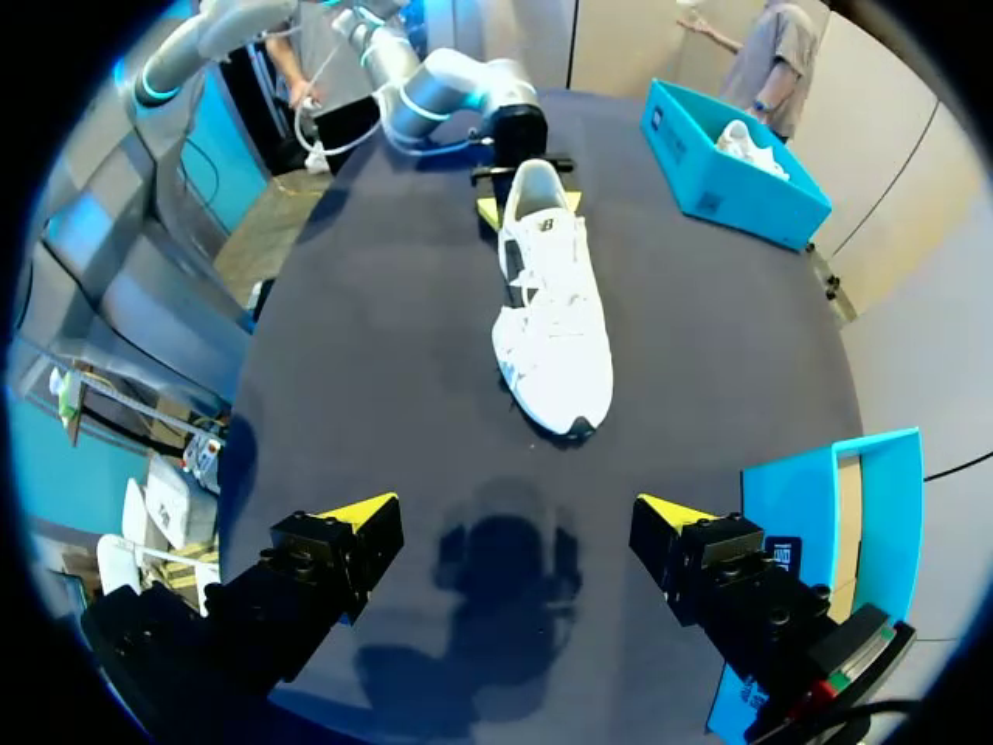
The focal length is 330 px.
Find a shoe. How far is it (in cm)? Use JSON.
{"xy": [550, 332], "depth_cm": 28.3}
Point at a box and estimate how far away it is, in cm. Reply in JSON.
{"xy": [719, 187], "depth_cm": 37.3}
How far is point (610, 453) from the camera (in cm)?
31.3
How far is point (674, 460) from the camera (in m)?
0.311
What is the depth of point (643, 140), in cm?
53.7
